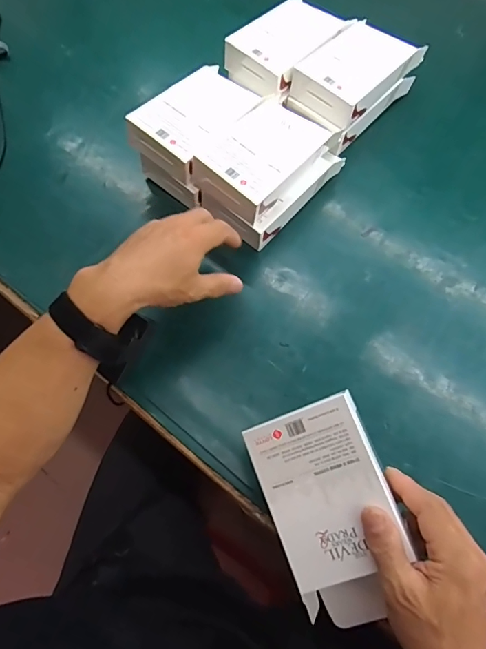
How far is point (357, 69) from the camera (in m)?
0.547
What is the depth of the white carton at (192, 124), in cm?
51.9
